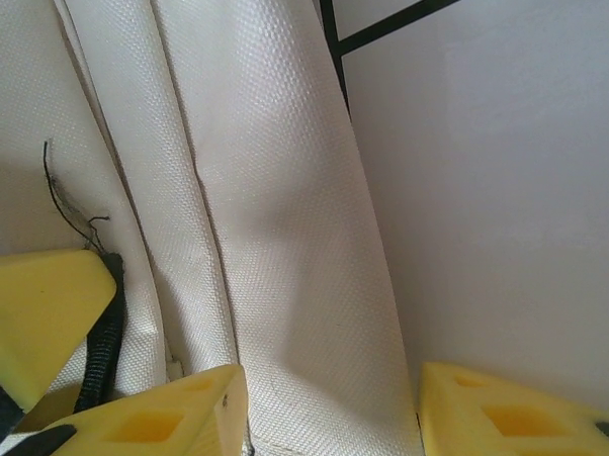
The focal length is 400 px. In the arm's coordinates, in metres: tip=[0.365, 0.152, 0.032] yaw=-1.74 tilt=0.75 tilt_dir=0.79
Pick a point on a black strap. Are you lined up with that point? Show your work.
Black strap: pixel (106, 334)
Where the gripper would land if lowered vertically: (332, 384)
Gap right in the picture ≈ -0.074 m
Gap up in the picture ≈ 0.004 m
Picture right, in the arm's axes = (cos(yaw), sin(yaw)) = (cos(-1.74), sin(-1.74)) = (-0.168, -0.986)
Picture up, in the arm's axes = (-sin(yaw), cos(yaw)) = (0.986, -0.168)
Move = gap right × picture right + gap up × picture up = -0.074 × (-0.168, -0.986) + 0.004 × (0.986, -0.168) = (0.016, 0.072) m
New position = tip + move = (0.365, 0.152) + (0.016, 0.072) = (0.381, 0.224) m
Distance to move = √(0.016² + 0.072²) = 0.074 m
Lined up (within 0.02 m)? 0.074 ≥ 0.02, so no
